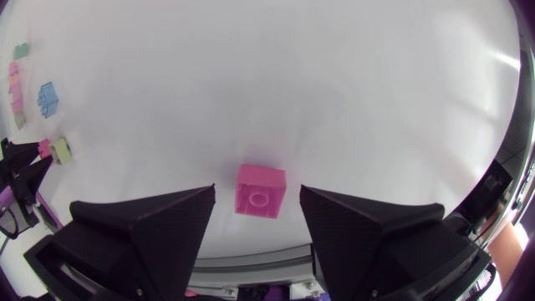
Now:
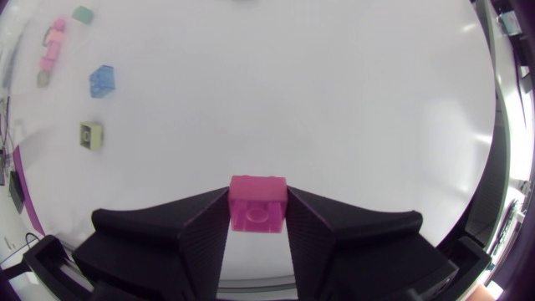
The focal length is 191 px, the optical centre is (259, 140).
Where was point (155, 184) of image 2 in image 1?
[118, 177]
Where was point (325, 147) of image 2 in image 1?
[278, 80]
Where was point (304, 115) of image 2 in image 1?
[229, 42]
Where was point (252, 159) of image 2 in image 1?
[182, 124]
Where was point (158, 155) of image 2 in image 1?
[106, 149]
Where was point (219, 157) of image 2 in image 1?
[150, 133]
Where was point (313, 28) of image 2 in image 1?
out of view
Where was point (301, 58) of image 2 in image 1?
out of view
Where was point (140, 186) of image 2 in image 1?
[109, 182]
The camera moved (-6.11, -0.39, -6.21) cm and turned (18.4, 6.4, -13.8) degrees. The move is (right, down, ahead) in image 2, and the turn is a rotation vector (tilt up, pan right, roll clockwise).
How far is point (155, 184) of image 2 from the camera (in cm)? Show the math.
Match in image 1: (118, 177)
Lens distortion: too large to triangulate
Estimated depth ≈ 19.0 cm
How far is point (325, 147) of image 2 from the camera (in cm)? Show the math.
Match in image 1: (278, 80)
Lens distortion: small
With the camera's turn undone = (278, 80) rotated by (-18.4, -6.4, 13.8) degrees = (262, 146)
Parallax in x = 262 - 325 = -63 px
Pixels from centre = 262 - 259 = 3 px
Depth = (focal length · move right - pixels from centre · move ahead) / parallax = (191 · (-6.11) - 3 · (-6.21)) / (-63) = (-1167.01 - (-18.63)) / (-63) = -1148.38 / (-63) = 18.2 cm
